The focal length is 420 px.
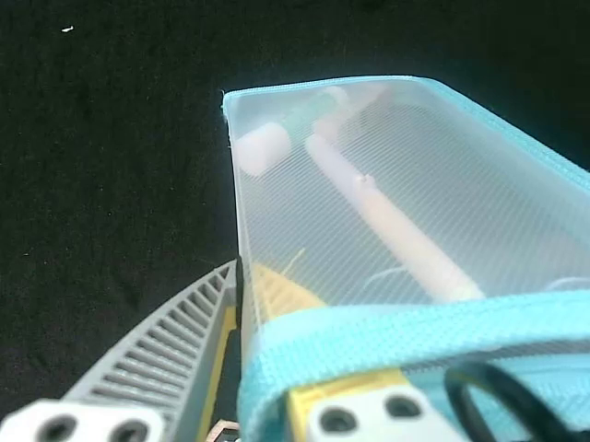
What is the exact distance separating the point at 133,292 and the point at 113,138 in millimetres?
103

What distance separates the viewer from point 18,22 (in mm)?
278

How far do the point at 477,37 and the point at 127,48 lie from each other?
0.229 meters

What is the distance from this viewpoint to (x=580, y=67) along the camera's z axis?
275mm

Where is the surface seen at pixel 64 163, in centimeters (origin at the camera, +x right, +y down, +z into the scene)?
(-14.7, -3.5, 27.9)

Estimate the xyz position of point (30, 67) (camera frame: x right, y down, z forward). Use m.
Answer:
(-0.169, -0.098, 0.279)

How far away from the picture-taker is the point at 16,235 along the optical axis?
0.279 meters

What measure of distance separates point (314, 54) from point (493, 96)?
119mm

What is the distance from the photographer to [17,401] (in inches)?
11.04

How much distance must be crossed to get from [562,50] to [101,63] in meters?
0.302

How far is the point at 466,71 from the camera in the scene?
273 mm

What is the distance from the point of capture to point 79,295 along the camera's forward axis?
0.918ft

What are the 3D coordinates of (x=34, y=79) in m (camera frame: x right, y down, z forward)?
(-0.166, -0.090, 0.279)

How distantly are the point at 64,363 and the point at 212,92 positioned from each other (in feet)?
0.674

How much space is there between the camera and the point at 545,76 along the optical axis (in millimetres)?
274

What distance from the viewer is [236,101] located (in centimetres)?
27.5

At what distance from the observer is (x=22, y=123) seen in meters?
0.279

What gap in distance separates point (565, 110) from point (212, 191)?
238 millimetres
